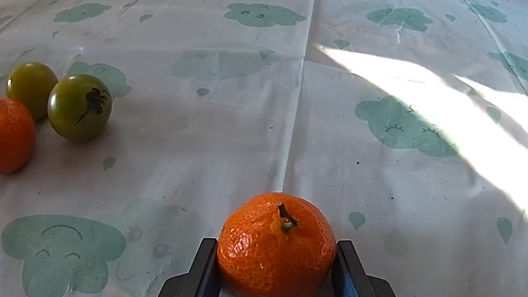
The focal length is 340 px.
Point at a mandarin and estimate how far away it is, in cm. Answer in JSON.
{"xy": [277, 250], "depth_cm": 9.7}
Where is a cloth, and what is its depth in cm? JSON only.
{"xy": [499, 131], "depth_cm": 17.8}
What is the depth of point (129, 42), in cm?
22.9
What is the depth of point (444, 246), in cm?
13.1
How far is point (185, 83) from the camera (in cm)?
19.5
